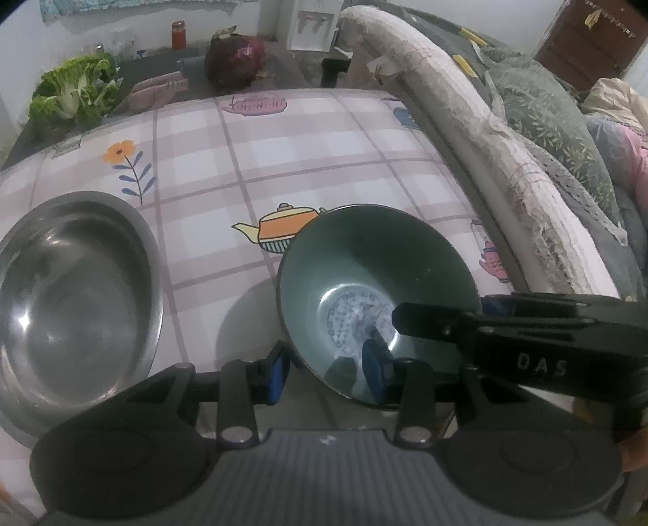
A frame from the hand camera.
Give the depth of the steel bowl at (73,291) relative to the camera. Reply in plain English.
Estimated at 16.1 cm.
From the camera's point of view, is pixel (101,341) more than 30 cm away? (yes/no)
No
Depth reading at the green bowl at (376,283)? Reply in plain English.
Somewhere near 19.2 cm.
